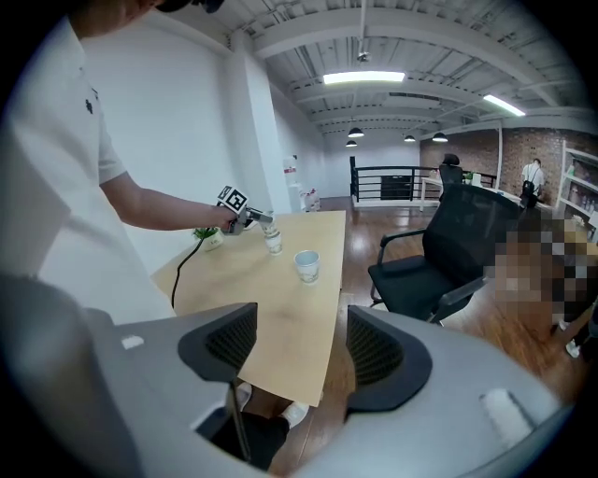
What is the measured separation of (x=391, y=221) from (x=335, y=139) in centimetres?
428.1

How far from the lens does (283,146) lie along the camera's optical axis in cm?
220.5

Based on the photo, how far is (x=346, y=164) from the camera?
5007 millimetres

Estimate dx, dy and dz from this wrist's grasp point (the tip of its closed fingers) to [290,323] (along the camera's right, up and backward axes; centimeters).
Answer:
(-2.1, -15.7, -20.6)

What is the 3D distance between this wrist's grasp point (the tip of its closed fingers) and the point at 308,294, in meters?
0.302

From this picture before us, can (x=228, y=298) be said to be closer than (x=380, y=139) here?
Yes

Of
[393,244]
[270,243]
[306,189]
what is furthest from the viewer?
[306,189]

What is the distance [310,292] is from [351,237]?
186.7 centimetres

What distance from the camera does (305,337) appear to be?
0.276 m

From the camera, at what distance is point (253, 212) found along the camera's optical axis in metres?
0.461

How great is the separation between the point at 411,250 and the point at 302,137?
3.276 m

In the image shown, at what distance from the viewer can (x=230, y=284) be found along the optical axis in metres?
0.460

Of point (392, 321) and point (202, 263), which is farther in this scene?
point (202, 263)

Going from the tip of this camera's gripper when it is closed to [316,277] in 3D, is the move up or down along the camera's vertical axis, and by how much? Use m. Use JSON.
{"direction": "down", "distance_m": 0.071}

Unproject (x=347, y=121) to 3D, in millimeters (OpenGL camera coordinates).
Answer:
(1683, 4276, -4226)

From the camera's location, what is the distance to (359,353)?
0.070m

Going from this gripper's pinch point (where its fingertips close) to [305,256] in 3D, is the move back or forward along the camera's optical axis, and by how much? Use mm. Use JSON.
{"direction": "forward", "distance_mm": 327}

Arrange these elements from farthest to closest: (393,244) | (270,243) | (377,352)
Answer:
(393,244) → (270,243) → (377,352)

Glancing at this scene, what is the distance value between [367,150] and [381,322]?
617.2 cm

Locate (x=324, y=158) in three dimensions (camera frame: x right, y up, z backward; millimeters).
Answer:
(912, 3121, -5101)

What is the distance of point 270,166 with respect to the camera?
1351mm

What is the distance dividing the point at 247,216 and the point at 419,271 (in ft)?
3.212

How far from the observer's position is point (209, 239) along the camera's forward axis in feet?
2.238

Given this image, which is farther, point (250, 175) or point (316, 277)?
point (250, 175)

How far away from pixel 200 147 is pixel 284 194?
1.017 meters

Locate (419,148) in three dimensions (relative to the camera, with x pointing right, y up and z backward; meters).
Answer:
(4.569, 3.448, -3.998)

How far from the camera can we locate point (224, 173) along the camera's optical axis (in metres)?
1.079
